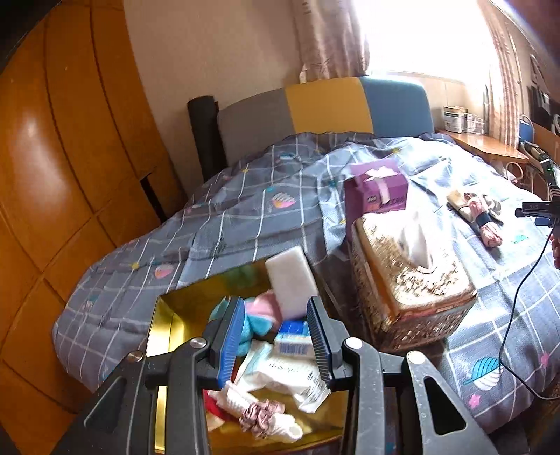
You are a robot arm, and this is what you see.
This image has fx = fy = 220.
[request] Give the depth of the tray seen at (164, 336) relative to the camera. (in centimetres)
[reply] It's 31.4 cm away.
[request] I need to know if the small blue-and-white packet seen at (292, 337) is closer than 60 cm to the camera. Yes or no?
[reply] yes
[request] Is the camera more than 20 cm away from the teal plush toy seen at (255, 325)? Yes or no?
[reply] yes
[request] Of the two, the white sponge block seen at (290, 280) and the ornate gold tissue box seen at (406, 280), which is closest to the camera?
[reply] Closer: the ornate gold tissue box
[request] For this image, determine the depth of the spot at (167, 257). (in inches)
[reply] It's roughly 20.5 in from the lens.
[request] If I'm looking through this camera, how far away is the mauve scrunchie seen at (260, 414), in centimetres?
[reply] Its depth is about 16.3 cm.
